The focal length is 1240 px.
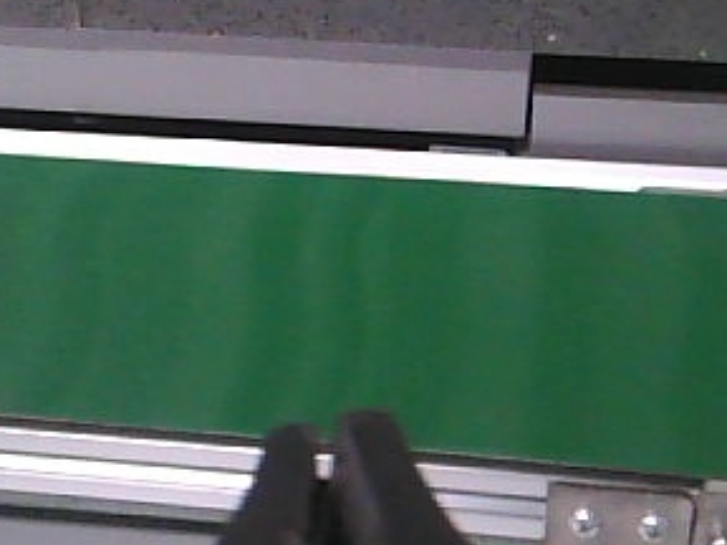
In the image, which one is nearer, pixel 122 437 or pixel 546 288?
pixel 122 437

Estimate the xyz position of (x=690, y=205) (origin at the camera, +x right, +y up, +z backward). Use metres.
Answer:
(0.110, 0.023, -0.425)

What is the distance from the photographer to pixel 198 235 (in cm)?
40.1

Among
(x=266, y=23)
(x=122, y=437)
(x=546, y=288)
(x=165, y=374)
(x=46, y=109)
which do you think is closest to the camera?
(x=122, y=437)

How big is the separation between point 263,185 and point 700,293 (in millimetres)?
151

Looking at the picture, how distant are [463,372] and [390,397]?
23mm

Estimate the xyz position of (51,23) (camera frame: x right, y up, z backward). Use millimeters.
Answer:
(-155, 123, -606)

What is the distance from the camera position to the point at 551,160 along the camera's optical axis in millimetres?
631

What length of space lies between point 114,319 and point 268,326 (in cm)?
4.5

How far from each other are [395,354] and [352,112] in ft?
0.991

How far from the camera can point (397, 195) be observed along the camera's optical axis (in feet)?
1.401

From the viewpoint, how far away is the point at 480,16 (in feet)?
1.908

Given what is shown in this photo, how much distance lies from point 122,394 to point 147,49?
32.8cm

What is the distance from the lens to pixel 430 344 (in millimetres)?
351

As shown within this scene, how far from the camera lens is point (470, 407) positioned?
32.6cm

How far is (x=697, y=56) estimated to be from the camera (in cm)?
57.9

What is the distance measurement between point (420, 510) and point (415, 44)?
20.26 inches

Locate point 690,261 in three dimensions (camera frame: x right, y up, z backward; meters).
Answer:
(0.102, 0.004, -0.394)

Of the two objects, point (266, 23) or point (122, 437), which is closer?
point (122, 437)

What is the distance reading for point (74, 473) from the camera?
1.047 feet

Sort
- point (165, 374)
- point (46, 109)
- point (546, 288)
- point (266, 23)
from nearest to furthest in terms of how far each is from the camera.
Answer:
point (165, 374), point (546, 288), point (266, 23), point (46, 109)

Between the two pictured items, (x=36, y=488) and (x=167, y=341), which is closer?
(x=36, y=488)

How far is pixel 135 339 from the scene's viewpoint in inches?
13.80
